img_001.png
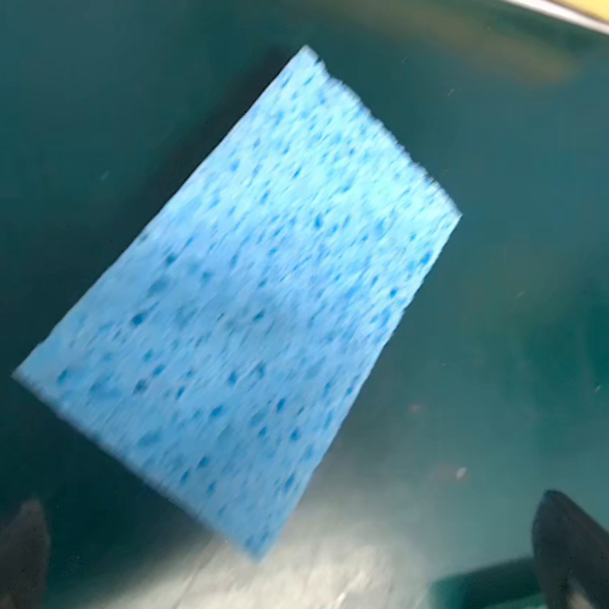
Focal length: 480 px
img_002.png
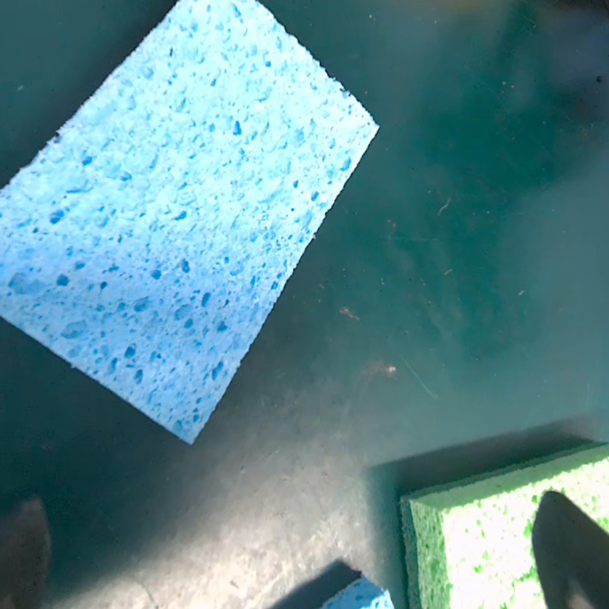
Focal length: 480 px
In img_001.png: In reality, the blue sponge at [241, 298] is 2.9 in wide.
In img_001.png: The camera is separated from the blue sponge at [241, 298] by 5.2 in.
